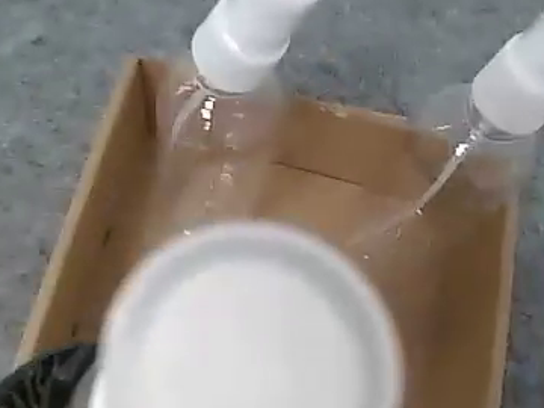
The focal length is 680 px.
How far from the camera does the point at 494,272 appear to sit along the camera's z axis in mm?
301

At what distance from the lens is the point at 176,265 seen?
7.0cm

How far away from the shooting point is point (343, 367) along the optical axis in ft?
0.22

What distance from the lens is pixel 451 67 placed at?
0.42 metres

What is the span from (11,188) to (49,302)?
9.8 cm

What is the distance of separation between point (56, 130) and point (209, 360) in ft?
1.06

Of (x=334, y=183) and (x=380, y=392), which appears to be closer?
(x=380, y=392)

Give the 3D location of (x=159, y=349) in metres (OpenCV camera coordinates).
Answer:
(-0.011, 0.014, 0.066)

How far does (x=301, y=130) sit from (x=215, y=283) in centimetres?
29.7

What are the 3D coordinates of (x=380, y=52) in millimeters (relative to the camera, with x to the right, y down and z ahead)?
(64, -91, 424)

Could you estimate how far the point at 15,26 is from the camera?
0.39m

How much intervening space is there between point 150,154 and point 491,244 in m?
0.18

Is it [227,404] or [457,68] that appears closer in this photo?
[227,404]

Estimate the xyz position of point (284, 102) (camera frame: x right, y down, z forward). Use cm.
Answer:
(0.6, -5.1, 34.7)

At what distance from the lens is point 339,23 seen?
0.43 meters

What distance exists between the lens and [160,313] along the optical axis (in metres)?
0.07

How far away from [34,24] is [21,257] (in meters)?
0.14

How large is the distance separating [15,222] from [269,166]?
139 millimetres

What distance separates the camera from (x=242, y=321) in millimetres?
68

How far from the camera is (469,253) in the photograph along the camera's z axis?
0.34 metres

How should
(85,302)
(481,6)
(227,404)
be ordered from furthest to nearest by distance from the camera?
(481,6) → (85,302) → (227,404)

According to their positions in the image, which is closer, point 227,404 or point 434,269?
point 227,404

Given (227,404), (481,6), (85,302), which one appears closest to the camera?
(227,404)
